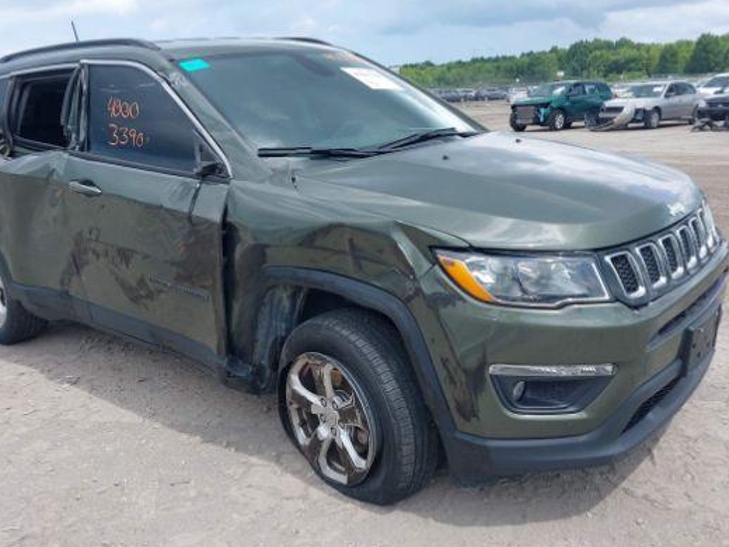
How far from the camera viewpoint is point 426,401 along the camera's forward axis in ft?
9.46

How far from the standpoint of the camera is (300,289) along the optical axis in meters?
3.32

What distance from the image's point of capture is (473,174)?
10.4ft

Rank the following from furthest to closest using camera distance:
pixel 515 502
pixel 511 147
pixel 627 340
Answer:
pixel 511 147
pixel 515 502
pixel 627 340

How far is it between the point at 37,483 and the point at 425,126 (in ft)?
8.22

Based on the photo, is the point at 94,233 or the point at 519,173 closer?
the point at 519,173

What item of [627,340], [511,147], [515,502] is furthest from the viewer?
[511,147]

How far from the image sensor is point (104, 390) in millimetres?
4464

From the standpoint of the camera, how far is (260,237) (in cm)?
323

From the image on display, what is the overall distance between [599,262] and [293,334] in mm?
1240

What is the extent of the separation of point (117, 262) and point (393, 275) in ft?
5.67

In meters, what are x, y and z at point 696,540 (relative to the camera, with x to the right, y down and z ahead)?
(1.21, 0.97, 2.89)

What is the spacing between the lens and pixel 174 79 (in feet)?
12.1

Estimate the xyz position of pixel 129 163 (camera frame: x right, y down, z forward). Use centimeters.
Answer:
(-117, -55, 389)

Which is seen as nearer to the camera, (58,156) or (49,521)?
(49,521)

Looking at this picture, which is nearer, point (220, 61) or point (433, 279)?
point (433, 279)

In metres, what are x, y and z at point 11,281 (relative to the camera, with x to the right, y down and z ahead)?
(-2.16, 0.05, 4.79)

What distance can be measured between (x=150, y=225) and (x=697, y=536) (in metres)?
2.63

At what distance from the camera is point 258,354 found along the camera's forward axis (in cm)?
346

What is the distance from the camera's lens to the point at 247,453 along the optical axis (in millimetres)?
3662

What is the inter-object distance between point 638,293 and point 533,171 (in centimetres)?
73

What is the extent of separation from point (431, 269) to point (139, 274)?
5.56 ft

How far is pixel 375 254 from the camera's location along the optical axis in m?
2.87
